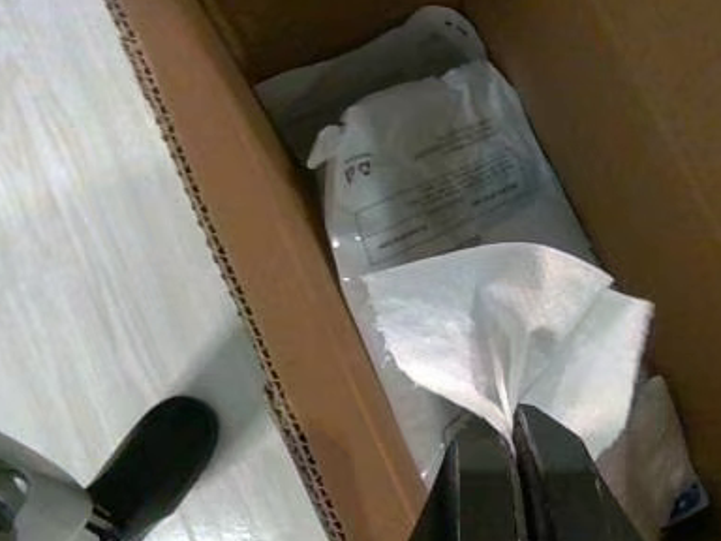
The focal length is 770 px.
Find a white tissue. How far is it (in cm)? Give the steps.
Pixel: (496, 327)
Endpoints: (372, 306), (637, 366)
Apparent size = √((637 − 372)² + (366 − 306)²) = 272 px
True size ≈ 4.8 cm
Distance from the camera = focal length × true size / apparent size = 770 × 4.8 / 272 = 13.6 cm
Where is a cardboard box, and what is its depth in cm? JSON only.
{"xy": [673, 117], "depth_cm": 32.7}
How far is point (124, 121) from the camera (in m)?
0.646
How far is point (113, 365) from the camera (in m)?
0.624
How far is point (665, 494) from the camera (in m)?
0.462
